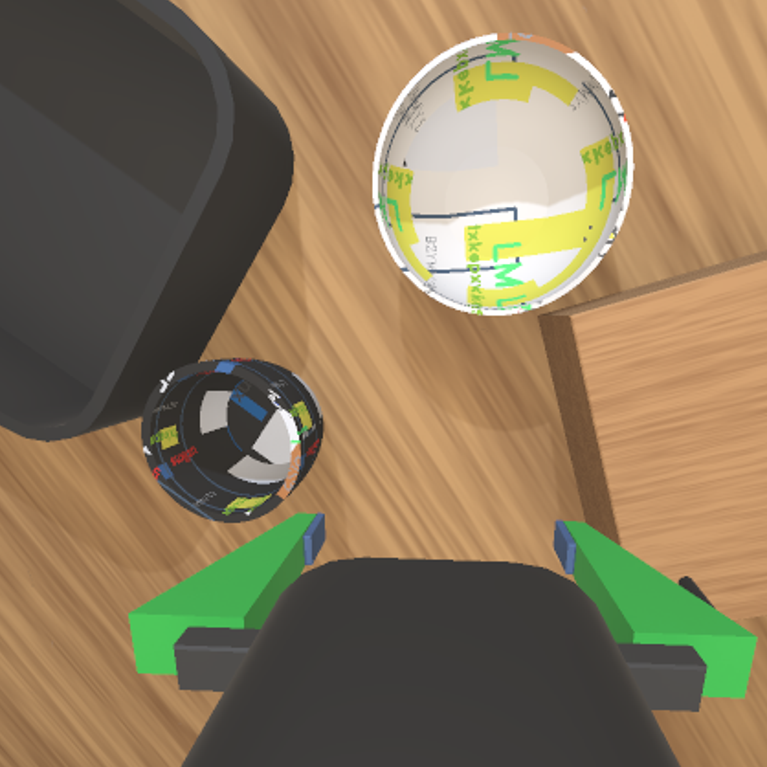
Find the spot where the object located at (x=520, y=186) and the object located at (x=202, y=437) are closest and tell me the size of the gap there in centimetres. 6 centimeters
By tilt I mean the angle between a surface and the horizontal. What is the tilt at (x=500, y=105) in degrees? 39°
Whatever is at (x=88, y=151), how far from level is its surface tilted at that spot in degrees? 0°
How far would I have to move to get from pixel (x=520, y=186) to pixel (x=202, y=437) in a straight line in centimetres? 18 centimeters
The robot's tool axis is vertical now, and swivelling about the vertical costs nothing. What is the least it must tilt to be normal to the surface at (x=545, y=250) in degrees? 33°
